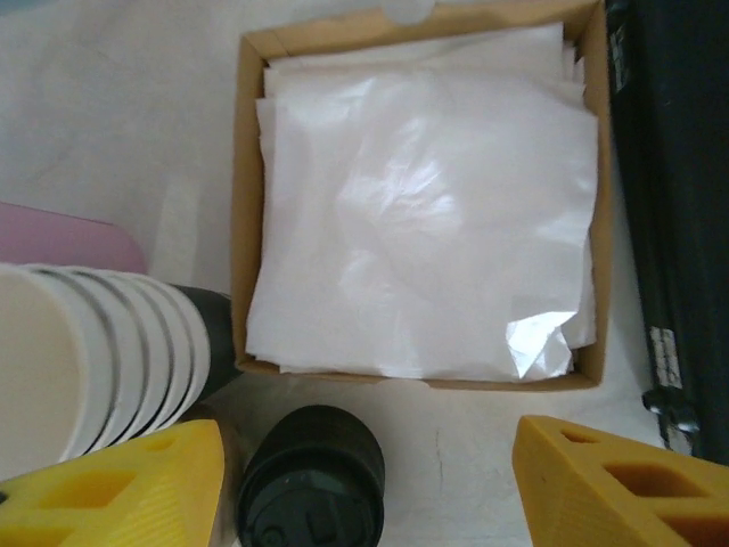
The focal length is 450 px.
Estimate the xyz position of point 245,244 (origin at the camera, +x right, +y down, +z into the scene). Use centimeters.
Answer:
(-7.4, -2.0, 29.0)

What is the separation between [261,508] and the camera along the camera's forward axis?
0.248 m

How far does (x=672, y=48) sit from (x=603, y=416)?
0.213 meters

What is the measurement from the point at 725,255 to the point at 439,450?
199 mm

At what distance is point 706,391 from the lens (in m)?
0.215

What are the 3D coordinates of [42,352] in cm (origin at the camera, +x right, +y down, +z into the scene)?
(-11.5, 2.8, 16.1)

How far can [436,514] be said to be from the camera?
0.304m

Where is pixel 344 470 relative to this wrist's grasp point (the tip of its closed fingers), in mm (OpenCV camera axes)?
(-10, 75, 160)

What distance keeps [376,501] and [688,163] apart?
0.241 m

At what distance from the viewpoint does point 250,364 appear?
279 millimetres

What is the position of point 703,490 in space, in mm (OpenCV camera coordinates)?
(48, 30, 62)

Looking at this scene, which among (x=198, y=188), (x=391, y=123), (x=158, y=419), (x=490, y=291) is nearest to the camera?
(x=158, y=419)

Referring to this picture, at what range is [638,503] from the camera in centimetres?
5.9

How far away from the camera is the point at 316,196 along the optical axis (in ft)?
0.929

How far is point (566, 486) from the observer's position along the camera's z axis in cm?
7.1

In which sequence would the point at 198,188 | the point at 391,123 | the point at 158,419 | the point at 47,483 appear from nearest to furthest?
the point at 47,483
the point at 158,419
the point at 391,123
the point at 198,188

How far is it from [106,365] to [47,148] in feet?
1.003

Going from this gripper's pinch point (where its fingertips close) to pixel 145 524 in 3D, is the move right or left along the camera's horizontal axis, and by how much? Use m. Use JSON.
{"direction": "left", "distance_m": 0.032}

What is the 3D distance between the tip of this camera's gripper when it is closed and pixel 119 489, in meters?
0.046

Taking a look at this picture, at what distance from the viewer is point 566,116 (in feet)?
0.819

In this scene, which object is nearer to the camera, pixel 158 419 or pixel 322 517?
pixel 158 419

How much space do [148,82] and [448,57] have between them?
24.0 centimetres

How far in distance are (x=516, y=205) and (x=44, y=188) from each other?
1.236ft

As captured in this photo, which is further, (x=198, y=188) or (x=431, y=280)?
(x=198, y=188)

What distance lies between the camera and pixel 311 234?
28.1 cm

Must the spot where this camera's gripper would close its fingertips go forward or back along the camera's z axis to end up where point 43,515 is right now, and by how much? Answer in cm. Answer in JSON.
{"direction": "back", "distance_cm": 3.4}

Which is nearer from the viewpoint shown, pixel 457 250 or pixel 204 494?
pixel 204 494
